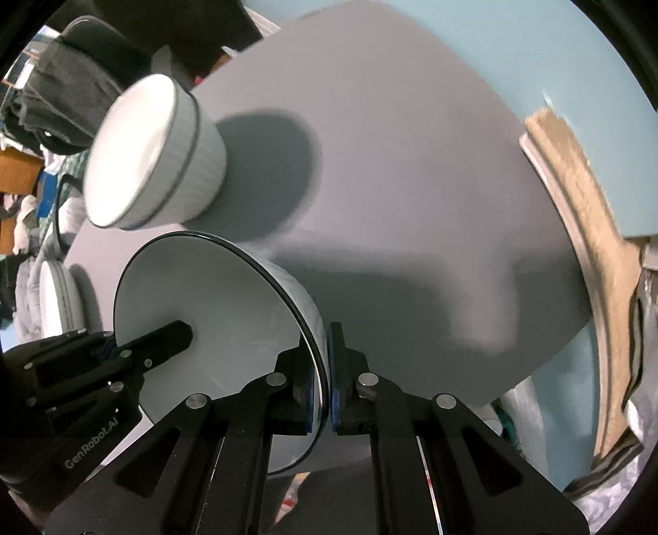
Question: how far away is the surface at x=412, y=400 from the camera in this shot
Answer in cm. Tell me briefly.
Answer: Looks like 7.3cm.

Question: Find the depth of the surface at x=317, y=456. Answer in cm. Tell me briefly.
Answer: Somewhere near 18.7cm.

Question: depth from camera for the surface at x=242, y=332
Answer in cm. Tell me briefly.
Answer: Somewhere near 15.3cm.

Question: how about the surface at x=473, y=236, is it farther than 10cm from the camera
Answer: Yes.

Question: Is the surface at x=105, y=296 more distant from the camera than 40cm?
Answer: No.

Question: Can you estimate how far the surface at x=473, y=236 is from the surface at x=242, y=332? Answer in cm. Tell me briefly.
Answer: Estimated: 17.5cm.

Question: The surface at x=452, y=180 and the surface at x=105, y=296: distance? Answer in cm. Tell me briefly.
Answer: Somewhere around 41.4cm.

